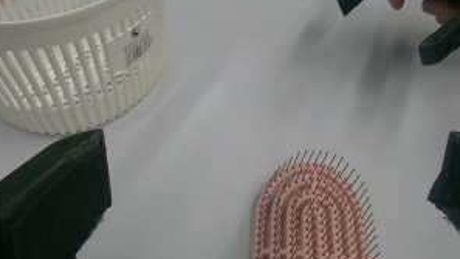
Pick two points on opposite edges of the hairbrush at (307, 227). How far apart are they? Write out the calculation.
Real span: about 8.2 cm
Endpoints: (254, 227), (374, 227)
Span in pixels = 374 - 254 = 120 px
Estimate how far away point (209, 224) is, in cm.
21.9
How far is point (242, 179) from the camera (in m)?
0.24
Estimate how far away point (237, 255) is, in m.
0.21
